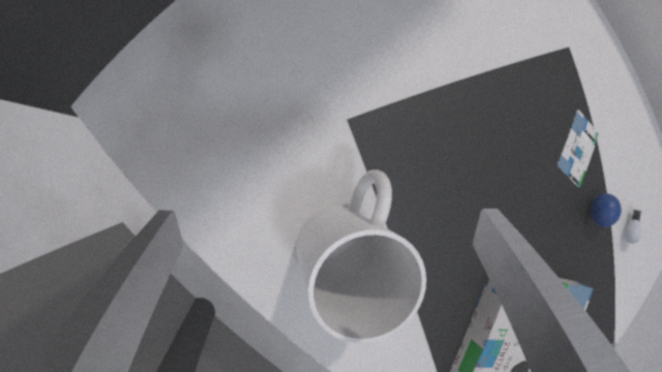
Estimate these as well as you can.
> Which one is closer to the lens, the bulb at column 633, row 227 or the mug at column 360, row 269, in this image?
mug
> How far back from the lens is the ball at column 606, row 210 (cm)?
33.3
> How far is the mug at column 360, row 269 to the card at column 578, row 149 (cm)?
31.6
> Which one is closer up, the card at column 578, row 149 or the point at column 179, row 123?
point at column 179, row 123
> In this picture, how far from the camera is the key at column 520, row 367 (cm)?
31.5
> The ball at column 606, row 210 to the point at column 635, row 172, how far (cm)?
15.0
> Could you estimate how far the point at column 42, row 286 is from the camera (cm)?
45.0
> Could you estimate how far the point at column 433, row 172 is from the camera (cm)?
32.6
